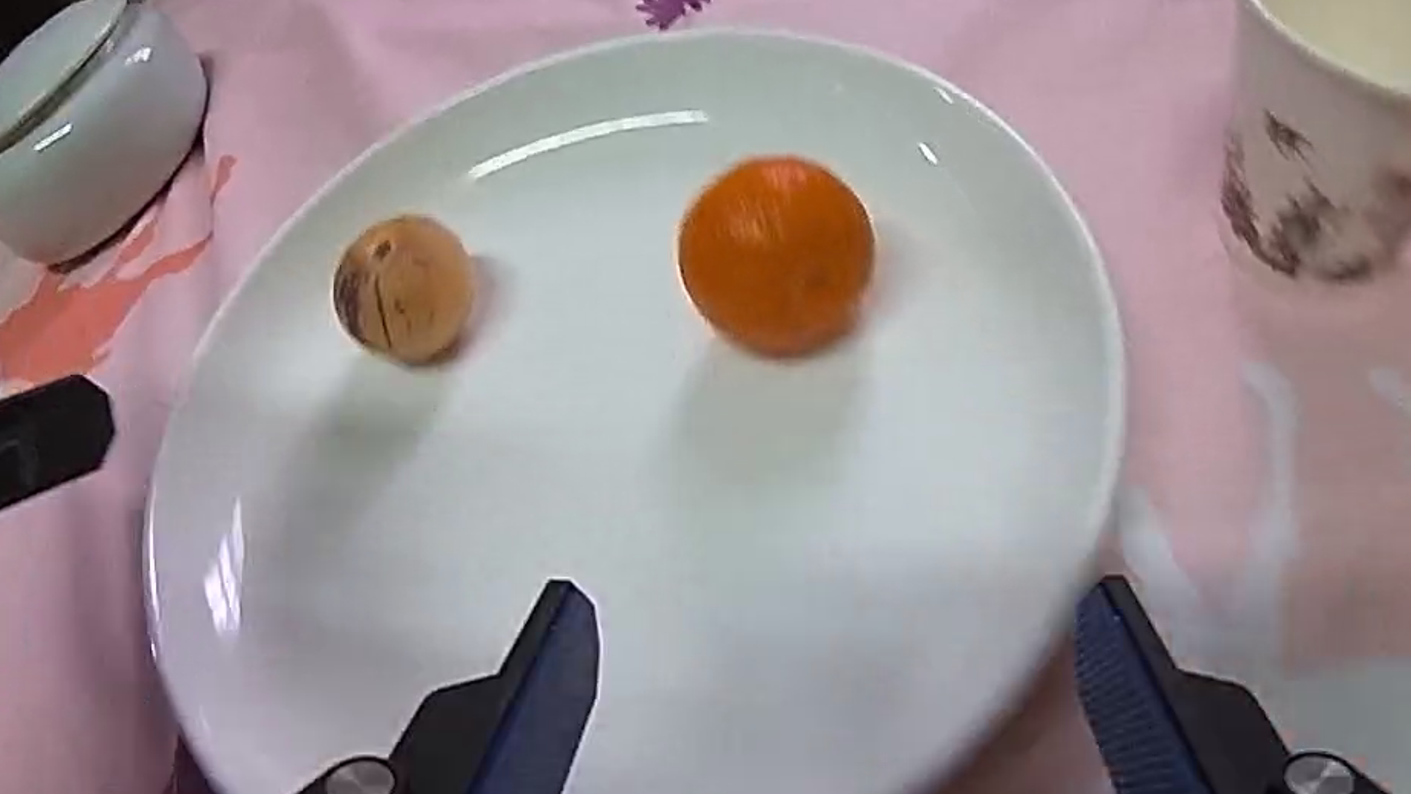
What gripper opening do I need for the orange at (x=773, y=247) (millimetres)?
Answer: Best guess: 46 mm.
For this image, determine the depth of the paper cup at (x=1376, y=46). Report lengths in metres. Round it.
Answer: Around 0.20 m.
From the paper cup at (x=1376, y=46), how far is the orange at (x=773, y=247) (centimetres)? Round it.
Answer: 16 cm or so.
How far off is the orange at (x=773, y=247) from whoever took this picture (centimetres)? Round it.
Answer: About 21 cm from the camera.
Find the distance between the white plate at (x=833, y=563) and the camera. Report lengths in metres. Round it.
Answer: 0.21 m.
